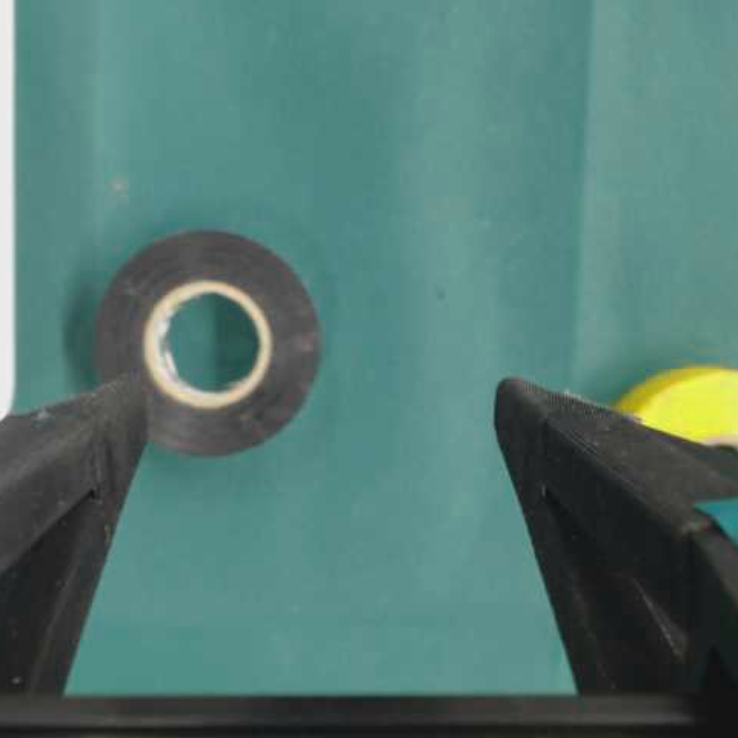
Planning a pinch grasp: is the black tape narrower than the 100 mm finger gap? yes
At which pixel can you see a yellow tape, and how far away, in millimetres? (718,403), 290 mm
